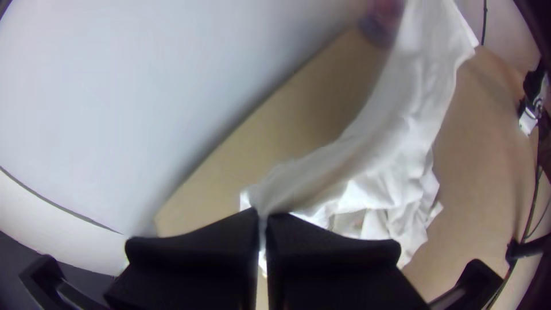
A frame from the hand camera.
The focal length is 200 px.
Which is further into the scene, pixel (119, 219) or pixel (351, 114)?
pixel (119, 219)
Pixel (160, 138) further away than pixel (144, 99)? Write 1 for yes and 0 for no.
1
